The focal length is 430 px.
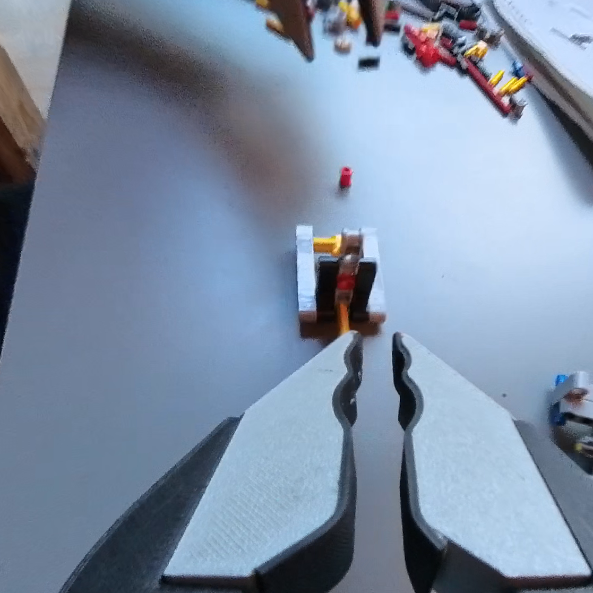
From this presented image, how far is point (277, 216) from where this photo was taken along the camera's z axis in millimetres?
247

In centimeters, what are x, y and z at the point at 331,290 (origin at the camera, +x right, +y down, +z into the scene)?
(1.7, 0.0, 19.2)

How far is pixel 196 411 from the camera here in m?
0.178

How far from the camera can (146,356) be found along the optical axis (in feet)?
0.641

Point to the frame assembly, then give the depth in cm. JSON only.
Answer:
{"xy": [338, 276], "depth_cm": 18.6}

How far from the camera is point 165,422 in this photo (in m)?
0.176

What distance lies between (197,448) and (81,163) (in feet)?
0.736

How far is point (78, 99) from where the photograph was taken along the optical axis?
30.6 cm

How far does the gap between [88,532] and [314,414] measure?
11.0cm

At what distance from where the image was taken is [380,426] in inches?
6.68

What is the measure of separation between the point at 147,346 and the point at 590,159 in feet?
0.979

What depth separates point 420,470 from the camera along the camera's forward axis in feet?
0.243

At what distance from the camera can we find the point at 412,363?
0.110 metres

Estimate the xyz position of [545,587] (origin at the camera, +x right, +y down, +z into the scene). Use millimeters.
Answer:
(36, 43, 50)
